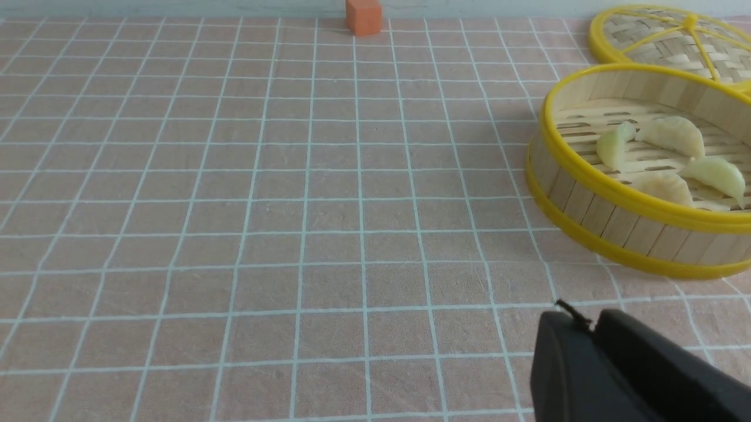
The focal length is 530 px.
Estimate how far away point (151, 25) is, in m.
0.677
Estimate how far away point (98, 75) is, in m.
0.589
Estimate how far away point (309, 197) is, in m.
0.467
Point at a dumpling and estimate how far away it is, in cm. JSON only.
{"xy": [671, 132], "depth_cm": 47.7}
